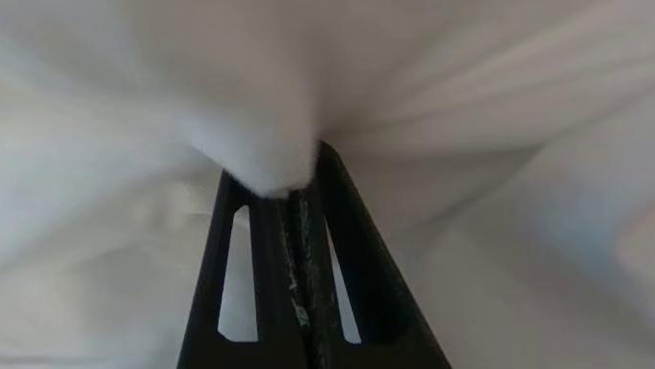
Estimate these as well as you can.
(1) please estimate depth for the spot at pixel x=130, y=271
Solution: 14.7 cm
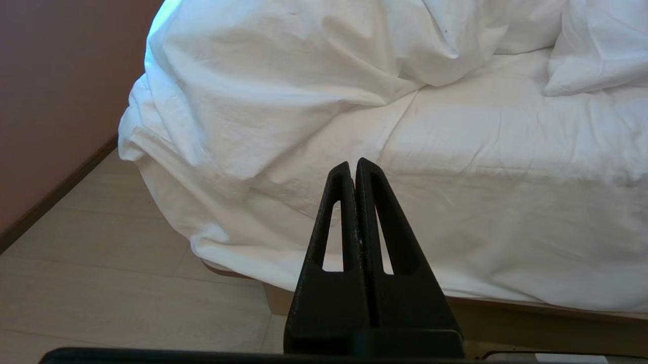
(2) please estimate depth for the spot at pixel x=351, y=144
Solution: 40.4 cm
